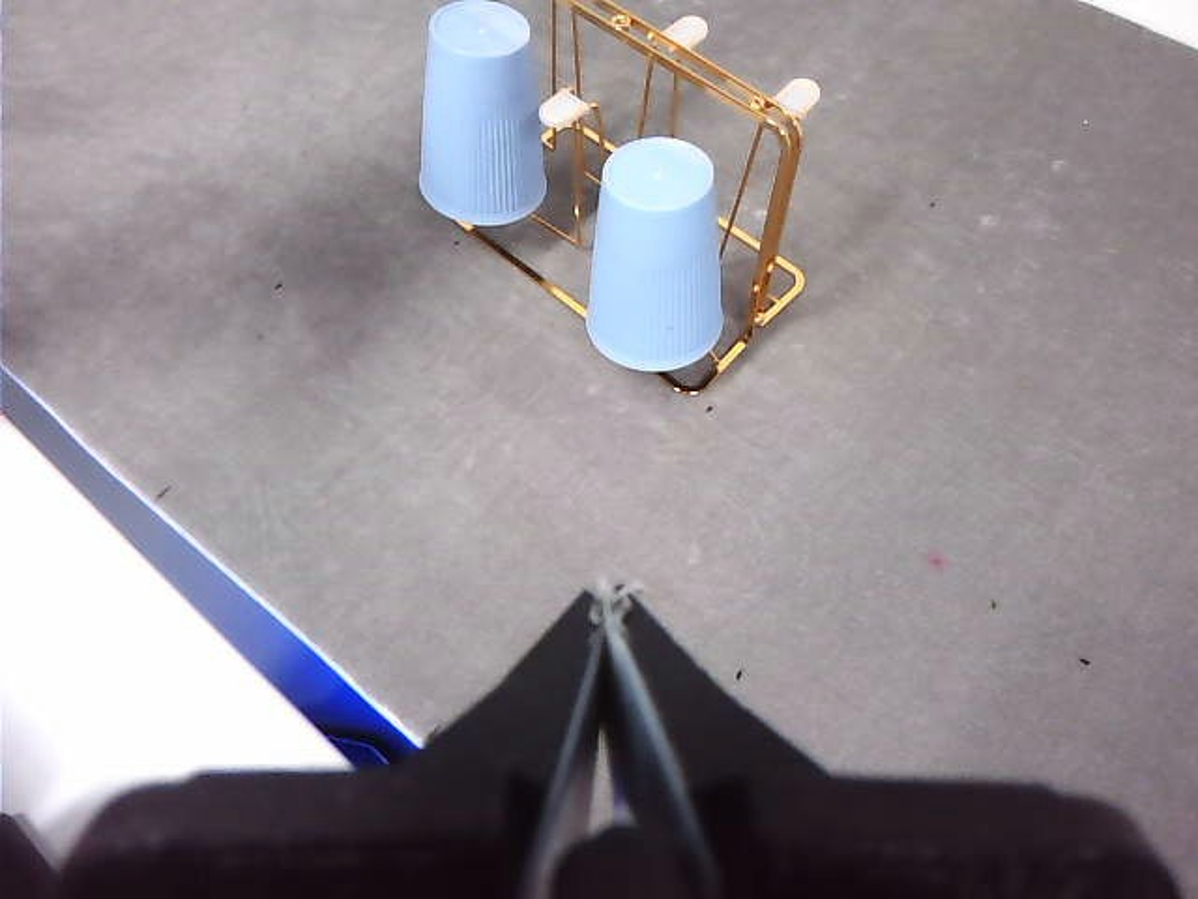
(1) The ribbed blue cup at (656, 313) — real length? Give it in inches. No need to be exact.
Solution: 5 inches, roughly.
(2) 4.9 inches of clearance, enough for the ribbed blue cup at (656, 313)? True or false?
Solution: true
